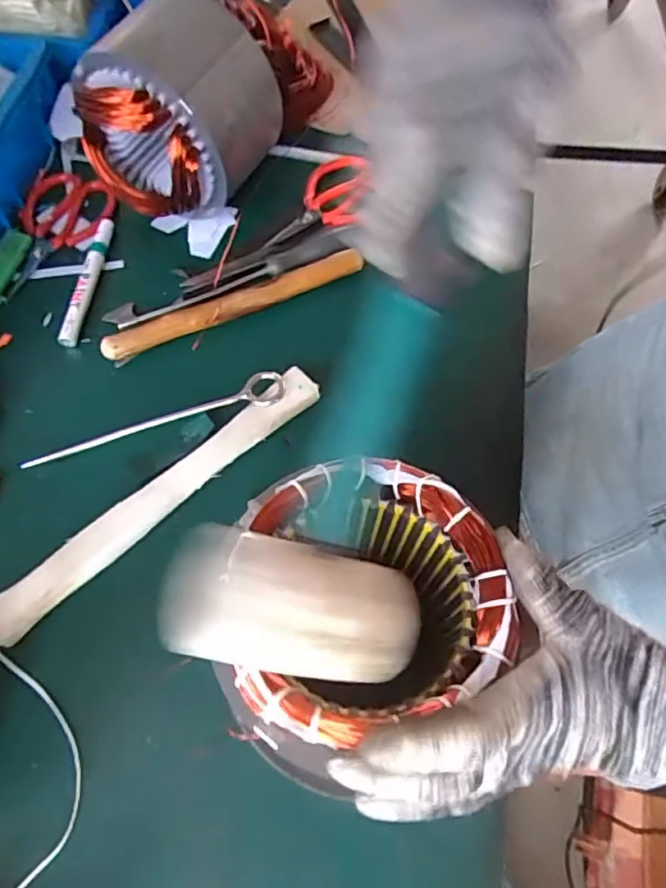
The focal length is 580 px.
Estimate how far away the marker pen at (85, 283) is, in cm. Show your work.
Edge pixels: (109, 219), (64, 347)
Real size parallel to the image plane ≈ 13.0 cm
Size in pixels = √((109 − 64)² + (347 − 219)²) = 136 px
Distance = focal length × real size ÷ size in pixels = 580 × 13.0 ÷ 136 = 55.4 cm
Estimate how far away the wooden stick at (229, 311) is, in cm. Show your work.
Edge pixels: (102, 354), (362, 259)
Real size parallel to the image plane ≈ 25.4 cm
Size in pixels = √((362 − 102)² + (354 − 259)²) = 277 px
Distance = focal length × real size ÷ size in pixels = 580 × 25.4 ÷ 277 = 53.2 cm
